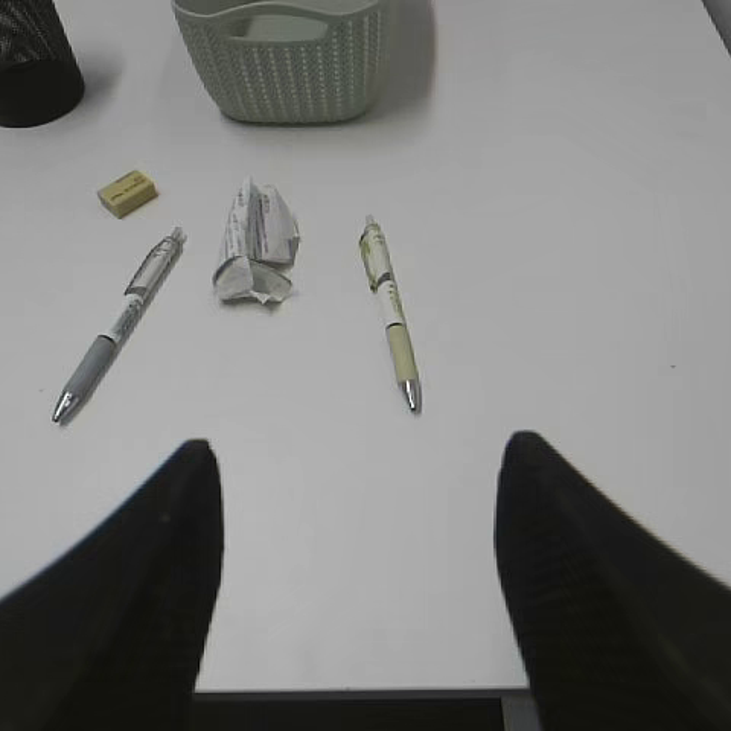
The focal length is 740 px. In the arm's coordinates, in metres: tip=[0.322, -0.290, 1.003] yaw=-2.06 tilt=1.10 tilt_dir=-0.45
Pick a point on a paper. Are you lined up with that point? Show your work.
Paper: pixel (253, 244)
Spot straight below the gripper: below the image
Offset right in the image ≈ -0.073 m
Offset up in the image ≈ 0.259 m
Image right, in the arm's axes = (cos(yaw), sin(yaw)) = (cos(-2.06), sin(-2.06)) = (-0.470, -0.883)
Image up, in the arm's axes = (-sin(yaw), cos(yaw)) = (0.883, -0.470)
Move = offset right × image right + offset up × image up = -0.073 × (-0.470, -0.883) + 0.259 × (0.883, -0.470) = (0.263, -0.057) m
Target = tip + move = (0.322, -0.290) + (0.263, -0.057) = (0.585, -0.347) m
Distance to move = √(0.263² + (-0.057)²) = 0.269 m
Lined up (within 0.02 m)? 0.269 ≥ 0.02, so no
